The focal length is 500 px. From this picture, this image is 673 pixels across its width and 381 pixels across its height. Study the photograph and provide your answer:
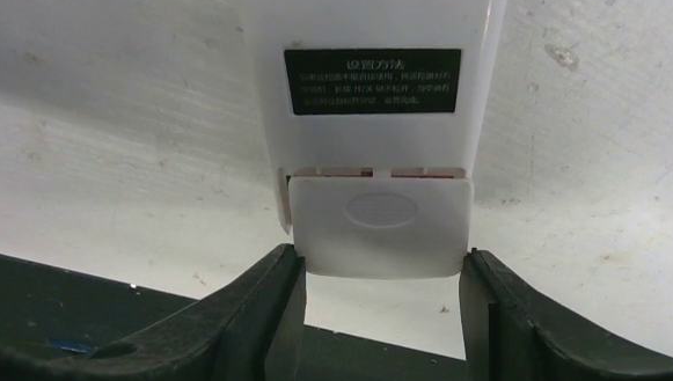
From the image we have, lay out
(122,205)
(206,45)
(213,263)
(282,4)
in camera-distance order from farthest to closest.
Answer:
1. (213,263)
2. (122,205)
3. (206,45)
4. (282,4)

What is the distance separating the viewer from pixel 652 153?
0.143m

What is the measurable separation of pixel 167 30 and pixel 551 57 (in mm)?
94

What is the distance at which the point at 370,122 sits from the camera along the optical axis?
116 mm

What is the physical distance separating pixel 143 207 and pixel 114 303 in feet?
0.222

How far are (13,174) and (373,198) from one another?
0.112 metres

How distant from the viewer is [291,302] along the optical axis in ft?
0.396

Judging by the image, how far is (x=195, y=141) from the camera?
0.149 m

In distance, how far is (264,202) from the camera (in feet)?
0.549

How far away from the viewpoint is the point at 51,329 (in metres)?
0.233

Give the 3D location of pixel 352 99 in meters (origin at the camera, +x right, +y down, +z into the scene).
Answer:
(0.004, -0.020, 0.112)

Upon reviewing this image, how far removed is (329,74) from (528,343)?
66 millimetres

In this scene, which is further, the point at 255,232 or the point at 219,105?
the point at 255,232

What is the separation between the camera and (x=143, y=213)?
17.4 cm

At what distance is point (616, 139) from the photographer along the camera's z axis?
140mm

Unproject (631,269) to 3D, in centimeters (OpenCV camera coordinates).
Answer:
(11.7, 3.1, 18.7)

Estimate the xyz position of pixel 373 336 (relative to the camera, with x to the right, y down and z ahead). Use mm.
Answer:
(18, 67, 233)

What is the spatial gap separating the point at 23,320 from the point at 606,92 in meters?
0.242

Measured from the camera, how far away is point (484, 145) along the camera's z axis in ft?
0.474

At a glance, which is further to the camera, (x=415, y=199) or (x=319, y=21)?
(x=415, y=199)

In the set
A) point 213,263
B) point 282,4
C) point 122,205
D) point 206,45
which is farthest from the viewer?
point 213,263

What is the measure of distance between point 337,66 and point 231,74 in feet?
0.123
